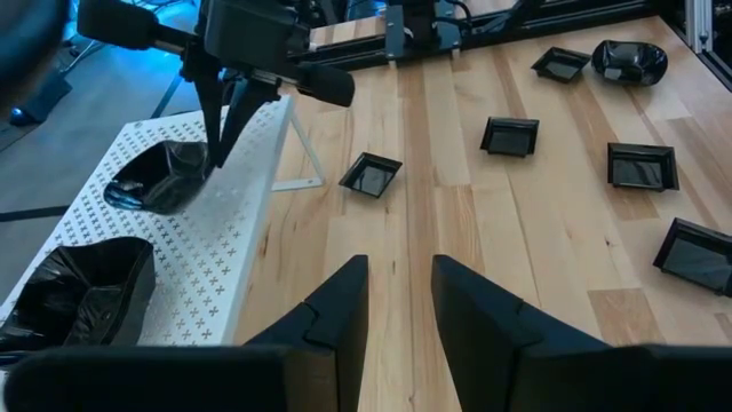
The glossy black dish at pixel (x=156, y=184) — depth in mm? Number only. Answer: 292
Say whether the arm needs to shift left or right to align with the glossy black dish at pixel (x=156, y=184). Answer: left
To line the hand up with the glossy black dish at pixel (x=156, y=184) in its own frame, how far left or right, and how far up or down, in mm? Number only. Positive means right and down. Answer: [-179, 26]
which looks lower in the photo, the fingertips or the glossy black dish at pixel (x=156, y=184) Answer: the fingertips
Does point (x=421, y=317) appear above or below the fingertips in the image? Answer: below
